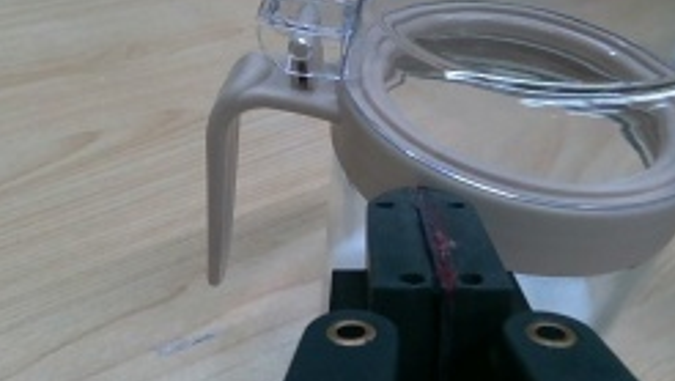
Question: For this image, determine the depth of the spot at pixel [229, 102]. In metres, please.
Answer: Approx. 0.127 metres

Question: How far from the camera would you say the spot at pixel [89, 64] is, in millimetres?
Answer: Approx. 290 millimetres

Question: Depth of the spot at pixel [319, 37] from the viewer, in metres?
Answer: Approx. 0.120 metres

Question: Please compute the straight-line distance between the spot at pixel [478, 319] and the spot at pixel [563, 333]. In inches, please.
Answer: Approx. 0.4 inches

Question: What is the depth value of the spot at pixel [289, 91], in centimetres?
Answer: Approx. 12.2 centimetres

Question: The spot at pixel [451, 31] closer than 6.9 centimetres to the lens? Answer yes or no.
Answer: No

